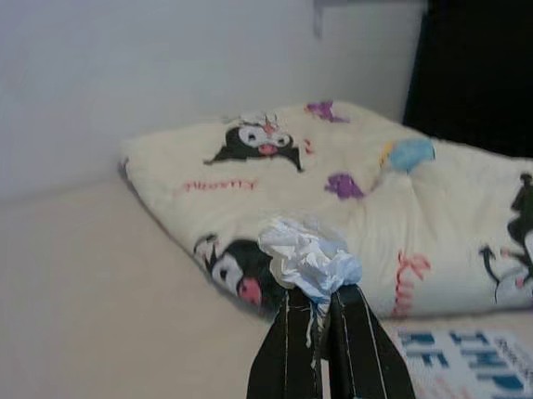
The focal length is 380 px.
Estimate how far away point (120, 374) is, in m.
0.402
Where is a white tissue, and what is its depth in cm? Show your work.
Location: (311, 259)
Edges: (276, 278), (338, 235)
Apparent size = √((338 − 276)² + (278 − 235)²) = 75 px
Actual size ≈ 2.1 cm
Depth = focal length × actual size ÷ apparent size = 380 × 2.1 ÷ 75 = 10.6 cm
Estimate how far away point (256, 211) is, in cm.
59.6
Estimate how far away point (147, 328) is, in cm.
45.6
